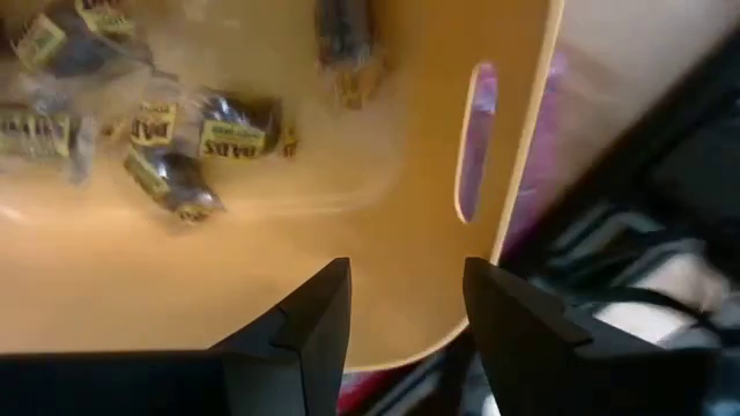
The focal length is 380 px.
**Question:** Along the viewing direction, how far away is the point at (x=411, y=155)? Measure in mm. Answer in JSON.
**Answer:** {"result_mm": 163}

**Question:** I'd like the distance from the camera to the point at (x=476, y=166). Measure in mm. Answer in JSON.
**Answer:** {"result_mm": 171}

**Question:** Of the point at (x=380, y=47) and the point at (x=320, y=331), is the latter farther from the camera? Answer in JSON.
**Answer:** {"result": false}

